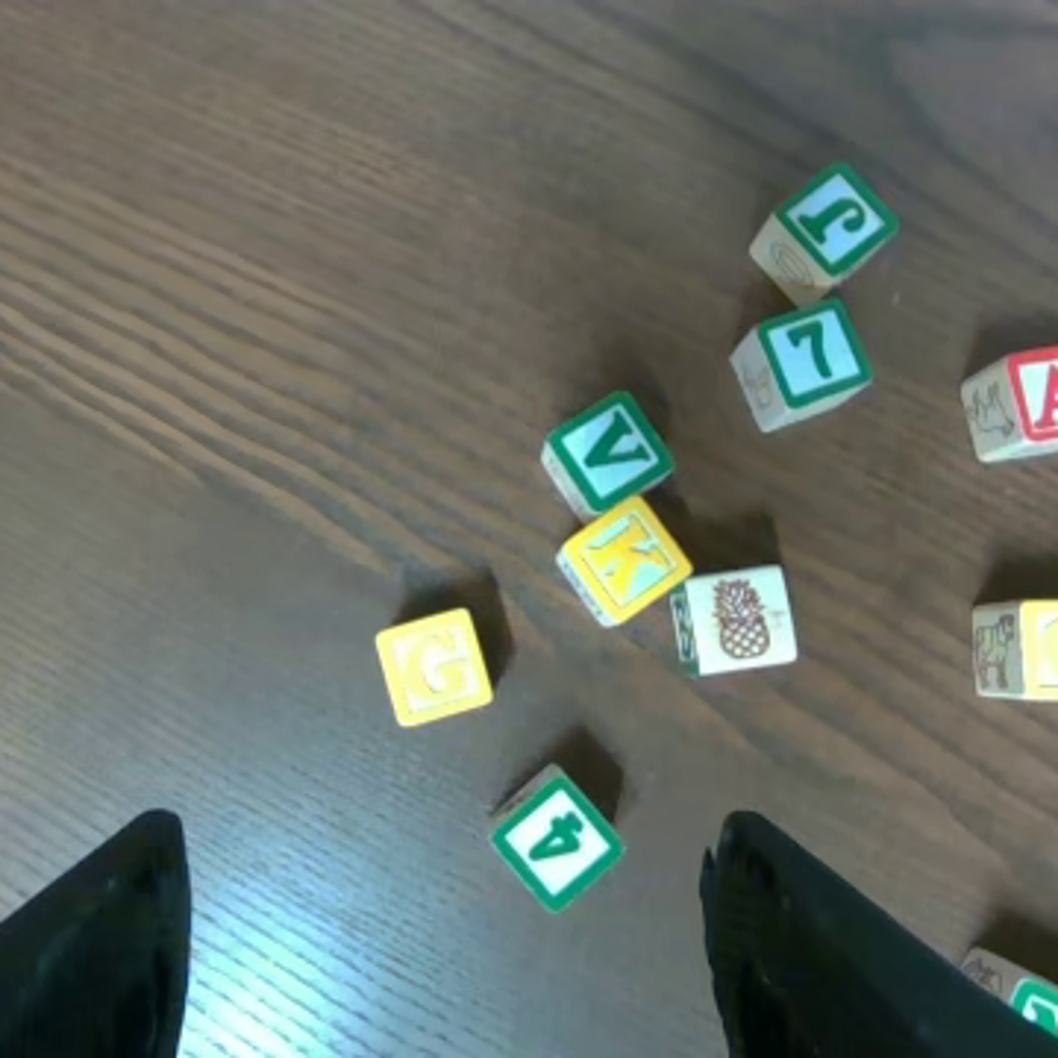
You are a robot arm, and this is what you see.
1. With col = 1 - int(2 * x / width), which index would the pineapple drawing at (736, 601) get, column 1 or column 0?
column 0
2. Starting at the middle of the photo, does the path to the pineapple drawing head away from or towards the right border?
towards
